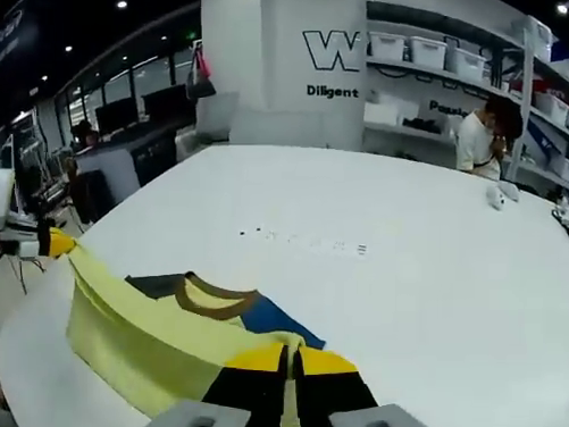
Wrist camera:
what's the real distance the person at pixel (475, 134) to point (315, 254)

Roughly 127.7 cm.

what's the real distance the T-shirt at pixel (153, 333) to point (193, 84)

Roughly 256.0 cm.

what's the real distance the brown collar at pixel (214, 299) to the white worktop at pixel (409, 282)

Roughly 30.2 cm.

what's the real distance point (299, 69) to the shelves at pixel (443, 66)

Roughly 141.5 cm.

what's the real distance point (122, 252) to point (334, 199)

Roughly 50.2 cm.

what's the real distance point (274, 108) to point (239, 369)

Roughly 264.4 cm.

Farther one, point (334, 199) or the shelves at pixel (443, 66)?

The shelves at pixel (443, 66).

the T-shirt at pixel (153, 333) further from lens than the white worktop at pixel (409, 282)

No.

